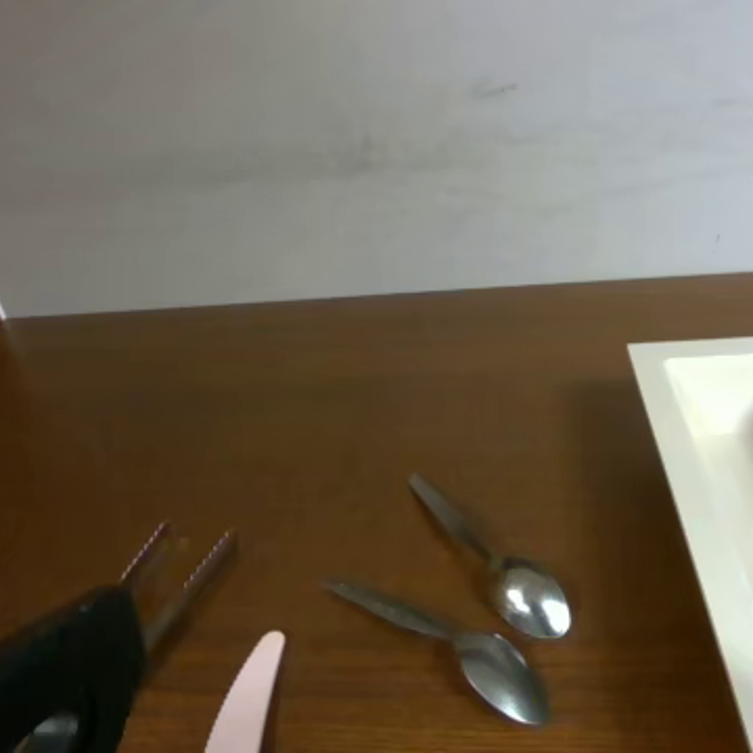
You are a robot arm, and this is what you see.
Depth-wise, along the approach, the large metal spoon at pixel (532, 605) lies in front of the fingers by 150 mm.
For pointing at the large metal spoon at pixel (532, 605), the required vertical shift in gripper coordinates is down.
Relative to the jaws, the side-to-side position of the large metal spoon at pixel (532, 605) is 29 mm to the right.
